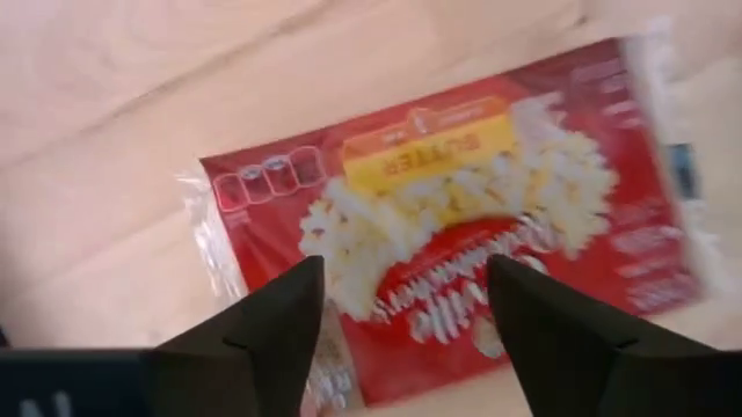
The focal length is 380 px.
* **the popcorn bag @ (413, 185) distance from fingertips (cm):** 4
